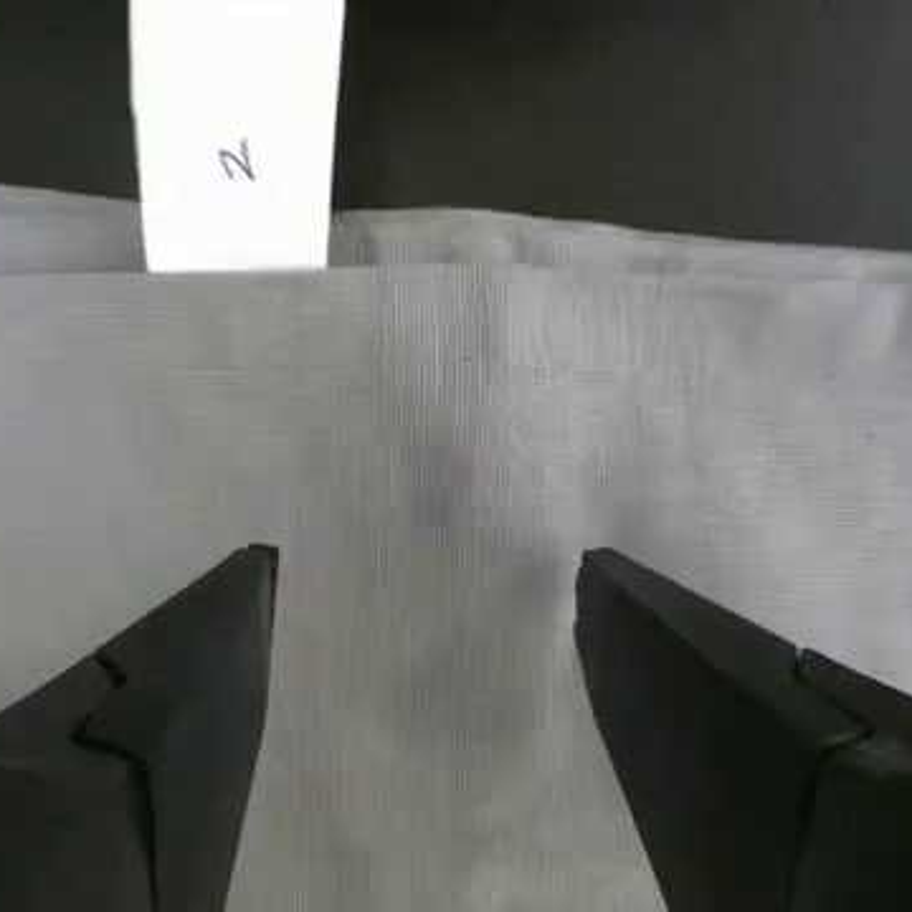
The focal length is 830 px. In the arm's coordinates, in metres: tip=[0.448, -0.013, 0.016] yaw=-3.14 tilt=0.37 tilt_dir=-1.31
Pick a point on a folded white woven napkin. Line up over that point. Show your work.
Folded white woven napkin: at (421, 482)
Going straight down, the gripper lands at: (449, 573)
Gap right in the image ≈ -0.004 m
Gap up in the image ≈ 0.014 m
Image right, in the arm's axes = (cos(yaw), sin(yaw)) = (cos(-3.14), sin(-3.14)) = (-1.000, -0.002)
Image up, in the arm's axes = (-sin(yaw), cos(yaw)) = (0.002, -1.000)
Move = gap right × image right + gap up × image up = -0.004 × (-1.000, -0.002) + 0.014 × (0.002, -1.000) = (0.004, -0.014) m
Goal = tip + move = (0.448, -0.013) + (0.004, -0.014) = (0.452, -0.027) m
Length of the move = √(0.004² + (-0.014)²) = 0.015 m
Lined up before moving (within 0.02 m)? 0.015 < 0.02, so yes
